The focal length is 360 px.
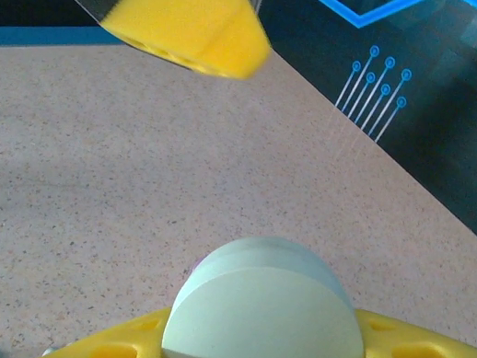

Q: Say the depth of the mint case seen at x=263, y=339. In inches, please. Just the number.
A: 2.5
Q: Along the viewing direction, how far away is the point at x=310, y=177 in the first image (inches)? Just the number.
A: 20.6
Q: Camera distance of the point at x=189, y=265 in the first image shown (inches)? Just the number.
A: 14.8
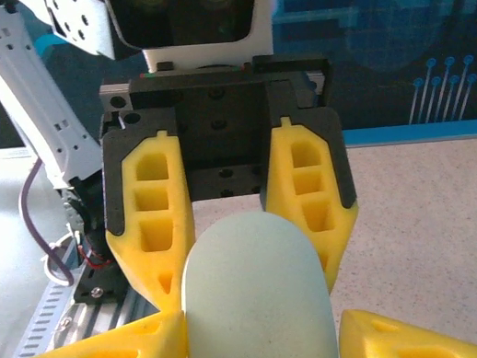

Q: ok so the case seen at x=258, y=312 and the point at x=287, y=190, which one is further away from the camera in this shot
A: point at x=287, y=190
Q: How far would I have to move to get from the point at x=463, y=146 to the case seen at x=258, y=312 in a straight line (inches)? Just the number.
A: 29.1
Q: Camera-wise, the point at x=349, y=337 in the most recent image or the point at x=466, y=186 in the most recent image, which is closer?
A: point at x=349, y=337 in the most recent image
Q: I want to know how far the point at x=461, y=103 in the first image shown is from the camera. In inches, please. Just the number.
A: 19.9
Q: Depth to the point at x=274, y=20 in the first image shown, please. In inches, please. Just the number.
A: 31.0
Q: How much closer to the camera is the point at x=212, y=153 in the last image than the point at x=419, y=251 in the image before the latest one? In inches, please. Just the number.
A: 12.0
